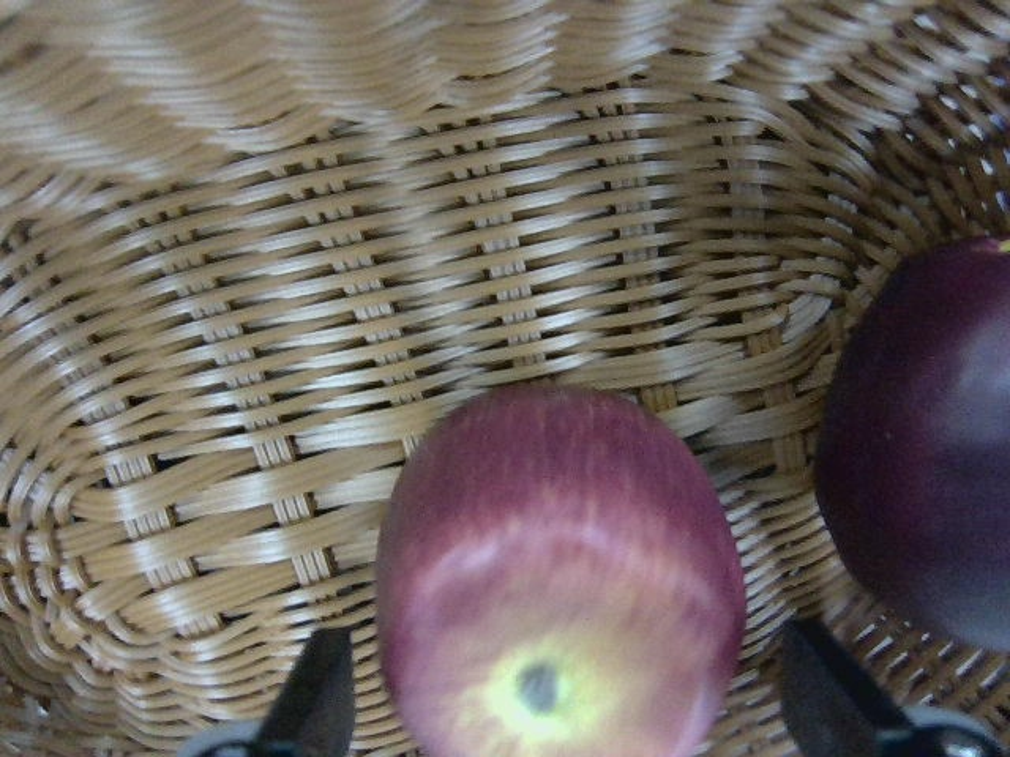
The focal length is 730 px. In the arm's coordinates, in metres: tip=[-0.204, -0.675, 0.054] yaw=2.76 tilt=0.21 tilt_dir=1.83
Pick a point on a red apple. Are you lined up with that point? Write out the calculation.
Red apple: at (561, 600)
Going straight down, the gripper lands at: (563, 647)
Offset right in the picture ≈ -0.006 m
Offset up in the picture ≈ 0.029 m
Picture right, in the arm's axes = (cos(yaw), sin(yaw)) = (cos(2.76), sin(2.76)) = (-0.928, 0.372)
Picture up, in the arm's axes = (-sin(yaw), cos(yaw)) = (-0.372, -0.928)
Move = offset right * picture right + offset up * picture up = -0.006 * (-0.928, 0.372) + 0.029 * (-0.372, -0.928) = (-0.005, -0.029) m
Goal = tip + move = (-0.204, -0.675) + (-0.005, -0.029) = (-0.209, -0.704) m
Length of the move = sqrt((-0.005)^2 + (-0.029)^2) = 0.029 m
Lined up (within 0.02 m)? 0.029 >= 0.02, so no
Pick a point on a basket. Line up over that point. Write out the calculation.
Basket: at (395, 316)
Going straight down, the gripper lands at: (563, 647)
Offset right in the picture ≈ -0.034 m
Offset up in the picture ≈ 0.068 m
Picture right, in the arm's axes = (cos(yaw), sin(yaw)) = (cos(2.76), sin(2.76)) = (-0.928, 0.372)
Picture up, in the arm's axes = (-sin(yaw), cos(yaw)) = (-0.372, -0.928)
Move = offset right * picture right + offset up * picture up = -0.034 * (-0.928, 0.372) + 0.068 * (-0.372, -0.928) = (0.006, -0.076) m
Goal = tip + move = (-0.204, -0.675) + (0.006, -0.076) = (-0.198, -0.751) m
Length of the move = sqrt(0.006^2 + (-0.076)^2) = 0.076 m
Lined up before moving (within 0.02 m)? 0.076 >= 0.02, so no
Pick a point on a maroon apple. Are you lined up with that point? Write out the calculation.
Maroon apple: at (931, 443)
Going straight down, the gripper lands at: (563, 647)
Offset right in the picture ≈ 0.065 m
Offset up in the picture ≈ 0.051 m
Picture right, in the arm's axes = (cos(yaw), sin(yaw)) = (cos(2.76), sin(2.76)) = (-0.928, 0.372)
Picture up, in the arm's axes = (-sin(yaw), cos(yaw)) = (-0.372, -0.928)
Move = offset right * picture right + offset up * picture up = 0.065 * (-0.928, 0.372) + 0.051 * (-0.372, -0.928) = (-0.079, -0.023) m
Goal = tip + move = (-0.204, -0.675) + (-0.079, -0.023) = (-0.283, -0.698) m
Length of the move = sqrt((-0.079)^2 + (-0.023)^2) = 0.082 m
Lined up (within 0.02 m)? 0.082 >= 0.02, so no
